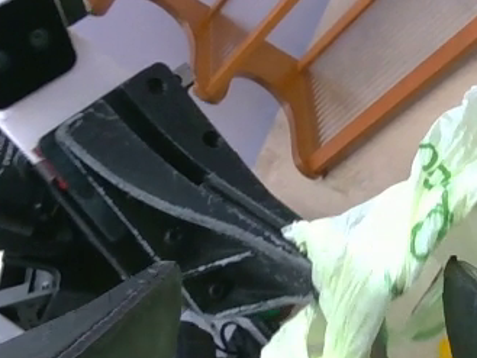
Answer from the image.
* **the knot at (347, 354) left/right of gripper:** right
